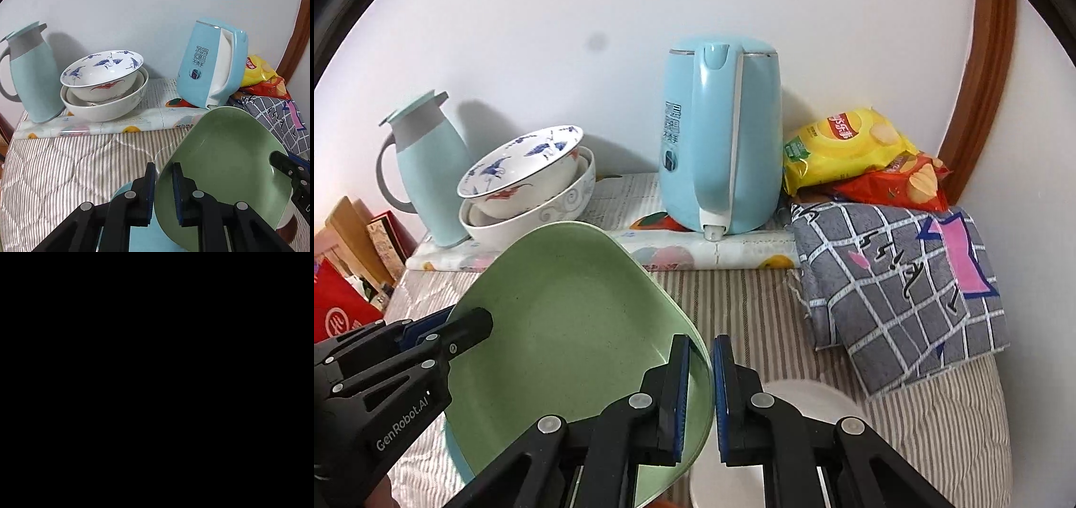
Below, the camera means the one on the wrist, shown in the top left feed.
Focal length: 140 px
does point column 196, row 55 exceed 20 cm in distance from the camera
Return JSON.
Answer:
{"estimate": true}
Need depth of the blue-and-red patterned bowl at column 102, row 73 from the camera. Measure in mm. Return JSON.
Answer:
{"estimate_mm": 335}
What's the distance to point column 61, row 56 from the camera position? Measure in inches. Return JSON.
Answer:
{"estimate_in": 11.9}
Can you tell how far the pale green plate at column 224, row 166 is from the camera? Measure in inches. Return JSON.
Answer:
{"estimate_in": 5.4}
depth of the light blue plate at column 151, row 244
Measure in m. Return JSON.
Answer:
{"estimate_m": 0.158}
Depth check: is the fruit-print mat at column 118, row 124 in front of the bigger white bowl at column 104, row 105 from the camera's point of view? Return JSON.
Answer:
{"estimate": false}
